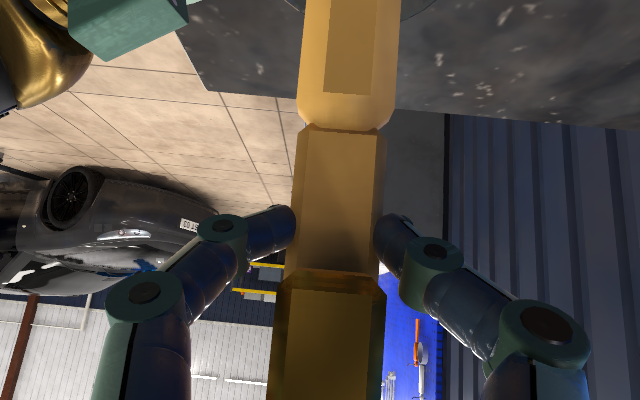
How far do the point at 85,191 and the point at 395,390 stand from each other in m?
3.53

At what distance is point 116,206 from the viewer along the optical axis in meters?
3.75

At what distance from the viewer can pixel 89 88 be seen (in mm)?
2293

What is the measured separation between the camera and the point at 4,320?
7.46 meters

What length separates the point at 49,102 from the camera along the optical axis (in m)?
2.54

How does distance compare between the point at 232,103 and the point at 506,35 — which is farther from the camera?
the point at 232,103

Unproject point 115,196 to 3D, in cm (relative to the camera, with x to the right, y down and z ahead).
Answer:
(-206.7, -3.5, 377.4)

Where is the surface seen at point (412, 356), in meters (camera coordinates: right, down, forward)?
(0.442, 0.748, 1.785)

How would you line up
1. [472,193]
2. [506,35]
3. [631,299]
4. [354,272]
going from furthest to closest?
1. [472,193]
2. [631,299]
3. [506,35]
4. [354,272]

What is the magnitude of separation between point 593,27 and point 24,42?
337 mm

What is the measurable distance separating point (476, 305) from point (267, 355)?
7.96 m

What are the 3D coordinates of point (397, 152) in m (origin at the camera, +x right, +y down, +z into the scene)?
(0.343, -0.210, 1.655)

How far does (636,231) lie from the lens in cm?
63.2

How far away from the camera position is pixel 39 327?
7431 millimetres

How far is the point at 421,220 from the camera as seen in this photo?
1580 mm

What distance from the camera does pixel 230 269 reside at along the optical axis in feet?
0.24

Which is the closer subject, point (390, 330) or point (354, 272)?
point (354, 272)

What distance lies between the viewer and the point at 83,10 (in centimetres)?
10.6

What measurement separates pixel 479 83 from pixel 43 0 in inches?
13.15

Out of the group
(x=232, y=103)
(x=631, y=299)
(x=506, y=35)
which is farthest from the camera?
(x=232, y=103)

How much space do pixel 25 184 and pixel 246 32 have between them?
5.17m

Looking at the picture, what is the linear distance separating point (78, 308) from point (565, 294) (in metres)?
8.83

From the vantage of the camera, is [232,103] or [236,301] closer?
[232,103]
